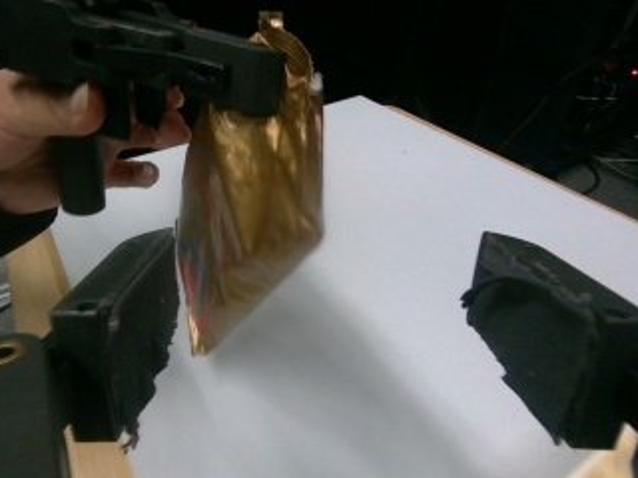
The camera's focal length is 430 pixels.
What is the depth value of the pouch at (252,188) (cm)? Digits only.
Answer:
16.7
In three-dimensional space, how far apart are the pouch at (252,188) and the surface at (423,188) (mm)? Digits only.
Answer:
364
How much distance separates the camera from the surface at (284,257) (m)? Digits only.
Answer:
0.176
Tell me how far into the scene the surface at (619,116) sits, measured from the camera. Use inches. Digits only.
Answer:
68.7
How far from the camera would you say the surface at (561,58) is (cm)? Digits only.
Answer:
139.6
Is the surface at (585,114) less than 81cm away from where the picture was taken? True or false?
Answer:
False
